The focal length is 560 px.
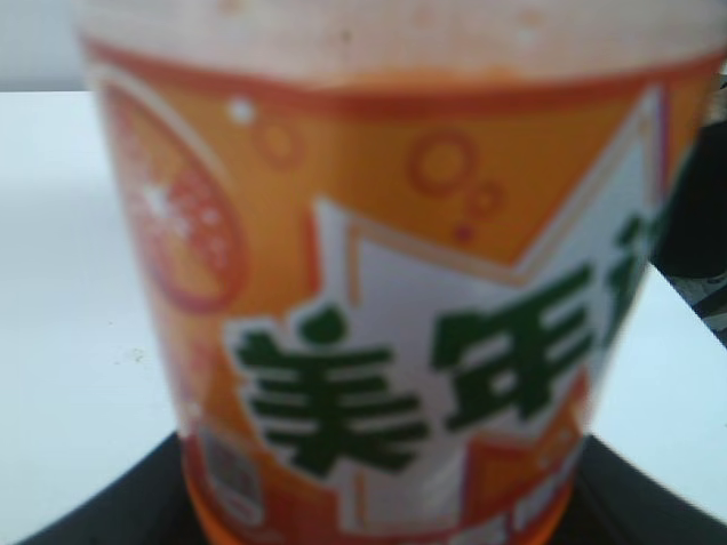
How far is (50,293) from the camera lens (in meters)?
0.251

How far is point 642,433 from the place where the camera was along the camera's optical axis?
0.204 meters

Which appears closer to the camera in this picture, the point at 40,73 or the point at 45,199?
the point at 45,199

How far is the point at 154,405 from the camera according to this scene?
20.7 centimetres

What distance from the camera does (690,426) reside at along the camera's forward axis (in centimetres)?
20.6

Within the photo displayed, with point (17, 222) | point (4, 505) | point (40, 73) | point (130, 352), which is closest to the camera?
point (4, 505)

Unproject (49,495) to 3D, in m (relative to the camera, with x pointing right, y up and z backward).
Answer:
(-0.098, -0.069, -0.179)

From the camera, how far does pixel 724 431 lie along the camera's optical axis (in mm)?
205

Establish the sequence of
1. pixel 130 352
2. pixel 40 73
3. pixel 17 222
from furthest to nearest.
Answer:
pixel 40 73 > pixel 17 222 > pixel 130 352

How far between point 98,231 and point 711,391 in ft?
0.935

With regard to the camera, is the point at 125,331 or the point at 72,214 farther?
the point at 72,214

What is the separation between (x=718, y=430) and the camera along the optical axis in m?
0.206

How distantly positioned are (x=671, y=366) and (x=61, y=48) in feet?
1.390

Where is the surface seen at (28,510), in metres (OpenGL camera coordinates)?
(-0.102, -0.072, -0.174)

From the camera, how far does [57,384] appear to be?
212 mm

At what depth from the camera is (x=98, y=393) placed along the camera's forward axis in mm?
210

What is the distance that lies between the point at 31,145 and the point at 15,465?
9.53 inches

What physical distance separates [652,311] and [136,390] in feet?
0.722

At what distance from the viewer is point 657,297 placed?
26.3 cm

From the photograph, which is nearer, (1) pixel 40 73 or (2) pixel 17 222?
(2) pixel 17 222

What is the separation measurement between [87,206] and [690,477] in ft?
0.989

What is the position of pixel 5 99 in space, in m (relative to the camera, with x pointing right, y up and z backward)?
(-0.260, 0.125, -0.407)
